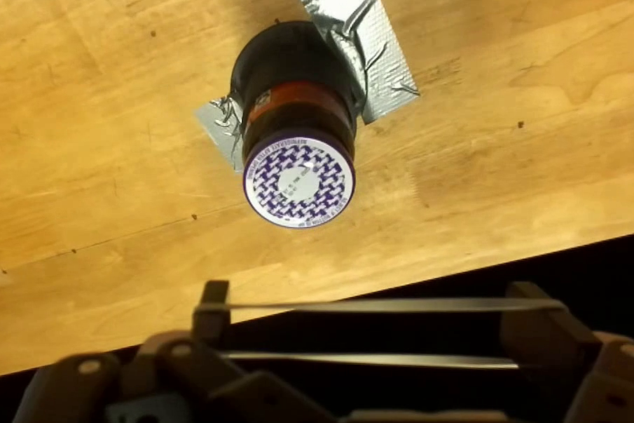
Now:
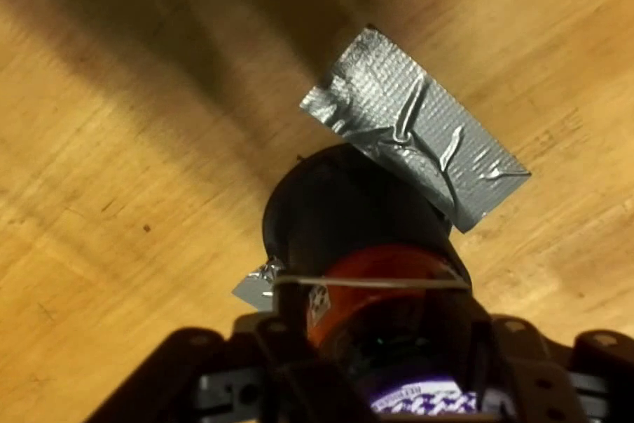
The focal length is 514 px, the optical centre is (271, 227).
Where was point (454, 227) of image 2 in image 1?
[360, 116]
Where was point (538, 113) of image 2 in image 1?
[435, 51]
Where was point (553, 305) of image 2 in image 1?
[407, 207]
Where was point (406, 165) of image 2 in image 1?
[344, 54]
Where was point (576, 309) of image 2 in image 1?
[421, 216]
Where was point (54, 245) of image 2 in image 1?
[81, 20]
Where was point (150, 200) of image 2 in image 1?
[164, 12]
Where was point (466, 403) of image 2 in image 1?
[327, 163]
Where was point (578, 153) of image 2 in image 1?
[451, 91]
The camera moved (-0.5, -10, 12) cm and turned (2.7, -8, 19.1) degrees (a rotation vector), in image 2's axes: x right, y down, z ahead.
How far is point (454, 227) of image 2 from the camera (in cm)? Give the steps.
Same point in image 1: (360, 116)
Lens distortion: small
Corrected for the turn = (360, 116) rotated by (-2.7, 8, -19.1) degrees = (395, 103)
Parallax in y = 103 - 227 = -124 px
Pixels from centre = 103 - 227 = -124 px
Depth = (focal length * move down - pixels from centre * move ahead) / parallax = (514 * (-10) - (-124) * 12) / (-124) = (-5140 - (-1488)) / (-124) = -3652 / (-124) = 29.5 cm
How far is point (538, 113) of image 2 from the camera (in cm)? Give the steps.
Same point in image 1: (435, 51)
Lens distortion: small
Corrected for the turn = (435, 51) rotated by (-2.7, 8, -19.1) degrees = (447, 13)
Parallax in y = 13 - 113 = -100 px
Pixels from centre = 13 - 227 = -214 px
Depth = (focal length * move down - pixels from centre * move ahead) / parallax = (514 * (-10) - (-214) * 12) / (-100) = (-5140 - (-2568)) / (-100) = -2572 / (-100) = 25.7 cm
